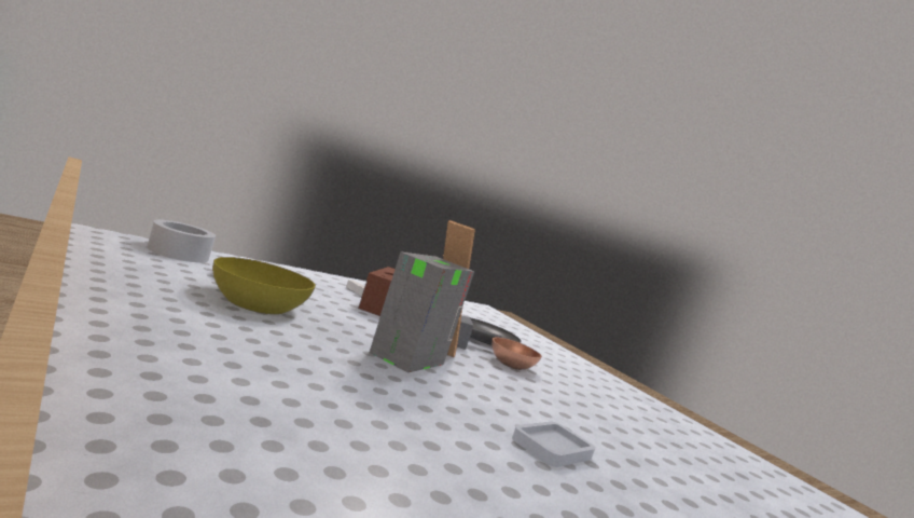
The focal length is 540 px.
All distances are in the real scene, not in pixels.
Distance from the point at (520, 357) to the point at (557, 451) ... 302 mm
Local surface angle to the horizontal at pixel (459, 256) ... 70°
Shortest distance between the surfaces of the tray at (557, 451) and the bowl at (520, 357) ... 227 mm
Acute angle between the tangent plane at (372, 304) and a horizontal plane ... 90°
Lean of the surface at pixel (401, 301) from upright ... 0°
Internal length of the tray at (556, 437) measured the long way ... 80 mm
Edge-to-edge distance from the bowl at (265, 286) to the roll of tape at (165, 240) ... 133 mm
